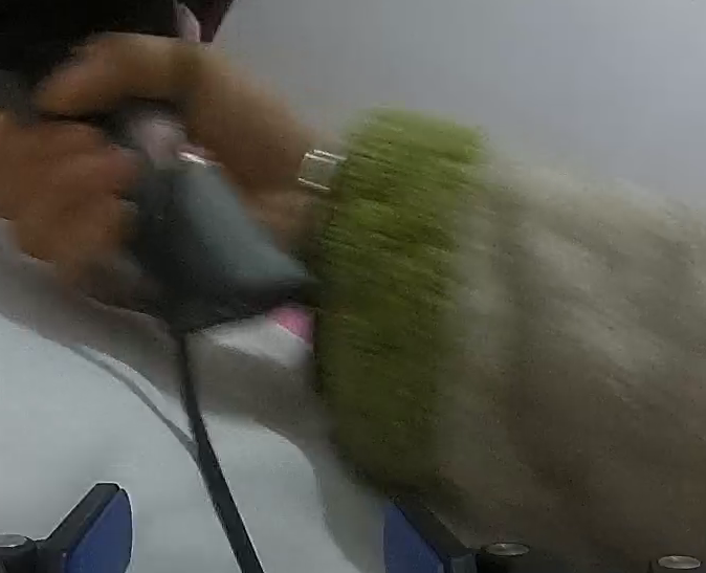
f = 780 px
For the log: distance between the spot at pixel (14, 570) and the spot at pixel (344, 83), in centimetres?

198.5 cm.

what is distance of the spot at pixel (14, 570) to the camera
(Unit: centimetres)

9.1 cm.

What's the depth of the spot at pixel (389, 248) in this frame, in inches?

8.6 in.

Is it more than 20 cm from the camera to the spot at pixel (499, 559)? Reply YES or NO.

NO.

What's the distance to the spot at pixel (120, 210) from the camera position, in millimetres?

213 mm.

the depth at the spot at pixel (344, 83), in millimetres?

1995 mm.

